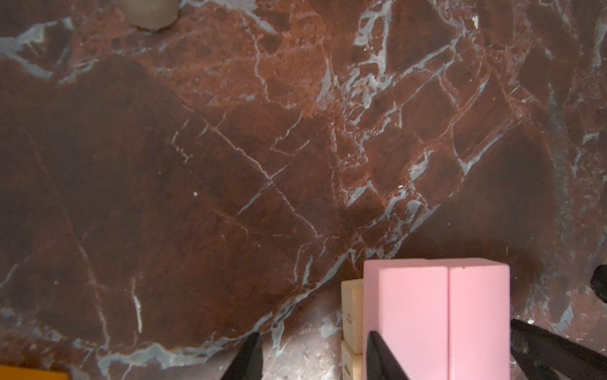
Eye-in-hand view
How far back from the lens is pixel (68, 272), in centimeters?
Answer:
10 centimeters
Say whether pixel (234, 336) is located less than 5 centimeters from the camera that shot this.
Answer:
no
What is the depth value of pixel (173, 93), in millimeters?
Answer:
112 millimeters
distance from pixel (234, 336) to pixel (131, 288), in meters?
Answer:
0.04 meters
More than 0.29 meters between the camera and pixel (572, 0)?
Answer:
no
